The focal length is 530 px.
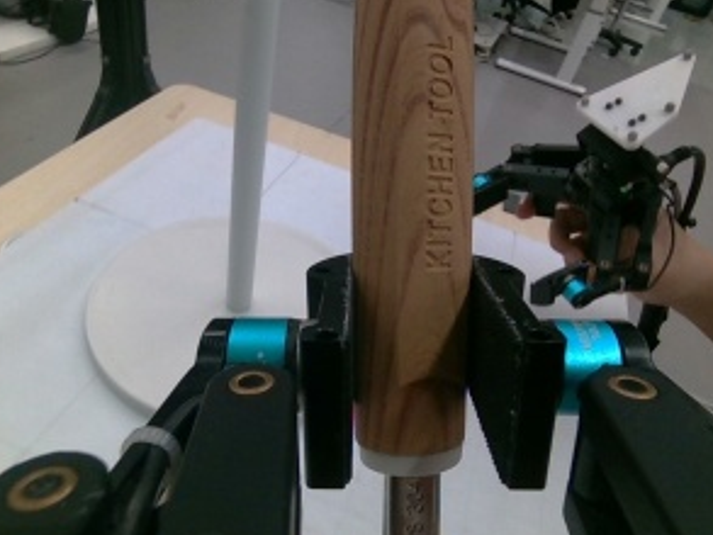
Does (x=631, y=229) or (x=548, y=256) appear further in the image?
(x=548, y=256)

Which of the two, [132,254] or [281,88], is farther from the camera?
[281,88]

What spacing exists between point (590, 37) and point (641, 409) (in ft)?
9.938

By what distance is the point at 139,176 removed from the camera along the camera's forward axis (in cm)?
50.4

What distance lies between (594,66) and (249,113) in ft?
10.982

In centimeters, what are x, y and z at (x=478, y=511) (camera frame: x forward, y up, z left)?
(32.6, -15.3, -7.6)

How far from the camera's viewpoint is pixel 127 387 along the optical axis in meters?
0.327

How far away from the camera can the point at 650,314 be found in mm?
466

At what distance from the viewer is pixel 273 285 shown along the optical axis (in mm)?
420

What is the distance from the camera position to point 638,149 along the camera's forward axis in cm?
33.2

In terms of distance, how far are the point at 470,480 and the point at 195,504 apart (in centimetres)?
32.6

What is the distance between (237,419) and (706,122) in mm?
3442

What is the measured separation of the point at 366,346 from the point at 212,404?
33 mm

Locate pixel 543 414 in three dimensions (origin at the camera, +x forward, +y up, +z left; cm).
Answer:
(7.5, -2.1, -2.7)

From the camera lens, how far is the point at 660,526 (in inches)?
1.97

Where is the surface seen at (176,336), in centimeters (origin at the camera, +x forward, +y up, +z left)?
(36.3, -4.8, 12.4)

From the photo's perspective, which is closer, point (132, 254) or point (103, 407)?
point (103, 407)

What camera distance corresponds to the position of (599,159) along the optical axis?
36.0cm

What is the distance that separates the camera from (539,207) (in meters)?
0.397

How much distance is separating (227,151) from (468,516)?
0.423 meters

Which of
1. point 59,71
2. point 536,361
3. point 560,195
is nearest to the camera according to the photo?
point 536,361

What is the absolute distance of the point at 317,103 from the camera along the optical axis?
2.102 metres

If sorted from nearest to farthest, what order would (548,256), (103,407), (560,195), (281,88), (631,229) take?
(103,407), (631,229), (560,195), (548,256), (281,88)
